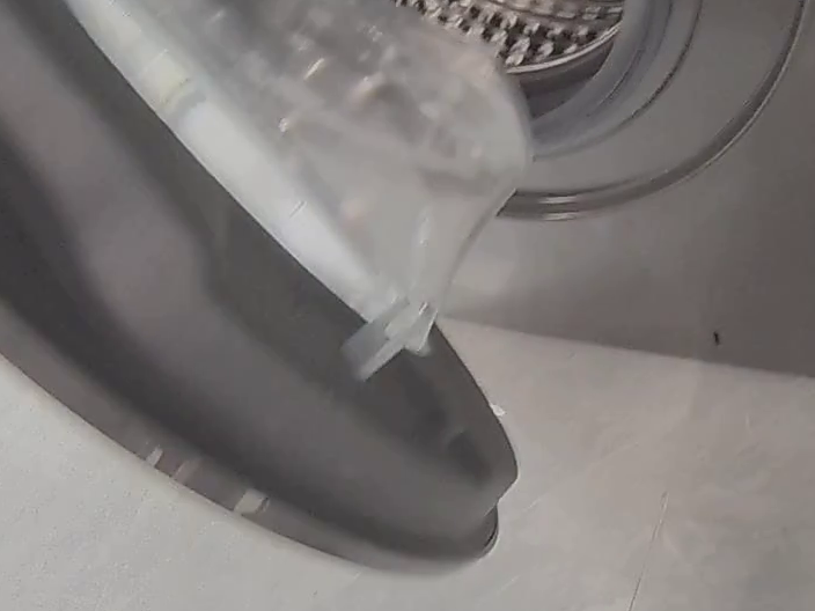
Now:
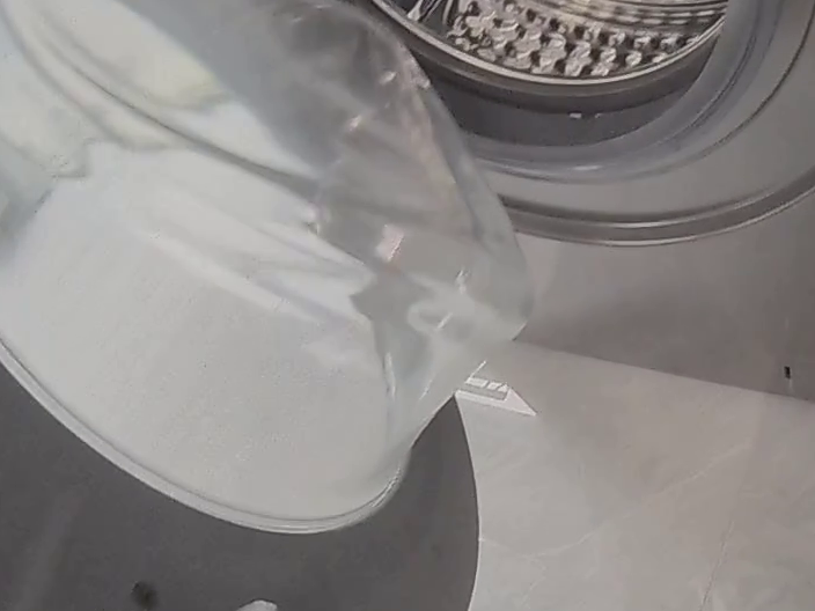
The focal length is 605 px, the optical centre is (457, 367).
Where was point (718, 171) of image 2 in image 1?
[633, 144]
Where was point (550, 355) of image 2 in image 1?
[496, 333]
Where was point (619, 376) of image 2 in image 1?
[564, 352]
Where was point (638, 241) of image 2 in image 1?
[568, 214]
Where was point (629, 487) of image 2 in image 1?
[573, 455]
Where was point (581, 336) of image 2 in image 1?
[525, 313]
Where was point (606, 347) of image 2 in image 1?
[549, 323]
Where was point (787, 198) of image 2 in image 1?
[697, 166]
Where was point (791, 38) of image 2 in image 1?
[685, 18]
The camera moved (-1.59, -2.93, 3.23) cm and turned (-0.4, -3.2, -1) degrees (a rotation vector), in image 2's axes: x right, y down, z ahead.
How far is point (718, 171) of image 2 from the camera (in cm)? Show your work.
Same point in image 1: (633, 144)
Lens distortion: too large to triangulate
Estimated depth ~ 32.9 cm
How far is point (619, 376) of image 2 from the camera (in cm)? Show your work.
Same point in image 1: (564, 352)
Lens distortion: small
With the camera's turn undone = (564, 352) rotated by (0.4, 3.2, 1) degrees = (600, 350)
Shift in y = 350 - 376 = -26 px
Pixels from centre = 350 - 367 = -17 px
Depth = (focal length * move down - pixels from centre * move ahead) / shift = (605 * (-2.93) - (-17) * 3.23) / (-26) = (-1772.65 - (-54.91)) / (-26) = -1717.74 / (-26) = 66.1 cm
